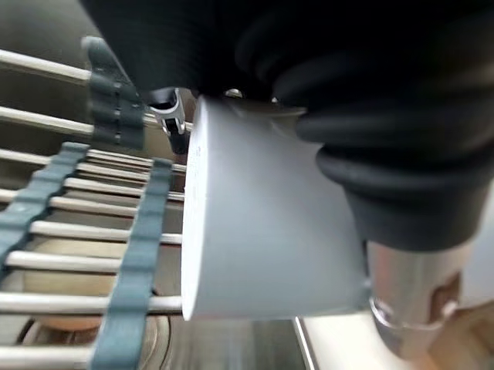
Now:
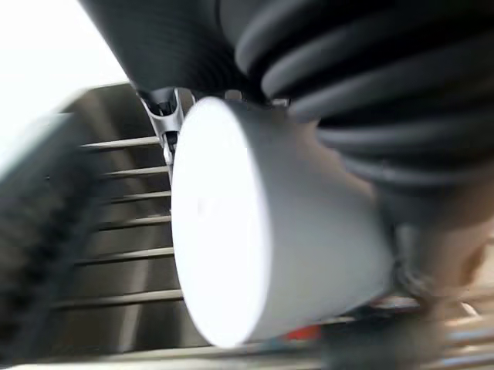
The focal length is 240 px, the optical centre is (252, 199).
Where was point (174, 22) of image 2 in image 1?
on the gripper
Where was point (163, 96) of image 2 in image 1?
on the gripper
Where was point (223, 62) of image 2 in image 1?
on the gripper
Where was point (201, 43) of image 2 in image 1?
on the gripper
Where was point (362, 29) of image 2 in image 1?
on the gripper
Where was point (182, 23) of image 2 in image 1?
on the gripper
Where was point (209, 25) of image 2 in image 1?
on the gripper
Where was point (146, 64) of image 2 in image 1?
on the gripper
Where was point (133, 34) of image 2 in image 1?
on the gripper
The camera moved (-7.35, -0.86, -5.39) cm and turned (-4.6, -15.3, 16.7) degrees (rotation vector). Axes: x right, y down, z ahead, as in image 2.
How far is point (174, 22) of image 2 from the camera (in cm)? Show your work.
Match in image 1: it moves with the camera, so can't triangulate
Estimated depth ≈ 6.1 cm
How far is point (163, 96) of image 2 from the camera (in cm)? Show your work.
Match in image 1: it moves with the camera, so can't triangulate
Estimated depth ≈ 11.3 cm
